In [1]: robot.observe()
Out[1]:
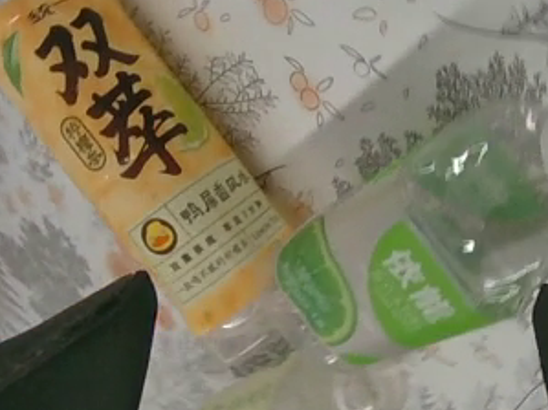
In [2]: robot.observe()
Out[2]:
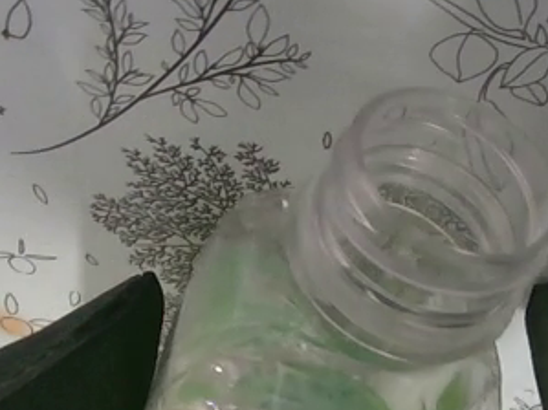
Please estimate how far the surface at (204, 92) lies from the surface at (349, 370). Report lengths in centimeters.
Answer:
5.2 centimeters
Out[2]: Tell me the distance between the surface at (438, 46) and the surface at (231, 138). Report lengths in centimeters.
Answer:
4.2 centimeters
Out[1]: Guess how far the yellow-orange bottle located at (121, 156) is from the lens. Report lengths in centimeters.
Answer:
29.3 centimeters
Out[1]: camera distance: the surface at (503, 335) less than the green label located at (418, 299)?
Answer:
nope
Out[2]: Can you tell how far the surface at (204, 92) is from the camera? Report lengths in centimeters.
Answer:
12.3 centimeters
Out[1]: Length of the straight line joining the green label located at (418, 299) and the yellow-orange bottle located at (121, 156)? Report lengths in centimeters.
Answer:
13.8 centimeters
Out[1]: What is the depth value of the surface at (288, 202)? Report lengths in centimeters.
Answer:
32.6 centimeters
